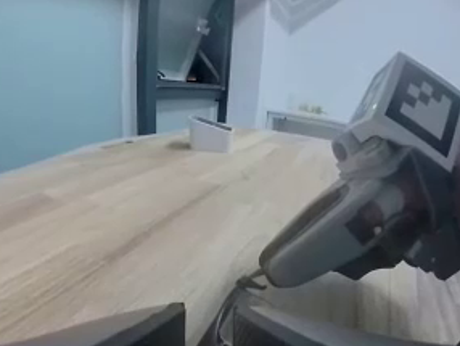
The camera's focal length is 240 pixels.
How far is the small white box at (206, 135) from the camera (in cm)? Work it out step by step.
Physical span ≈ 12.4 cm
Edges: (188, 135), (232, 135)
Span in the image = 232 - 188 = 44 px
Depth = focal length × physical span / span in the image = 240 × 12.4 / 44 = 67.6 cm
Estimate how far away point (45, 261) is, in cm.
21.8
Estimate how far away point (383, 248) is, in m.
0.167
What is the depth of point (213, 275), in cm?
22.7
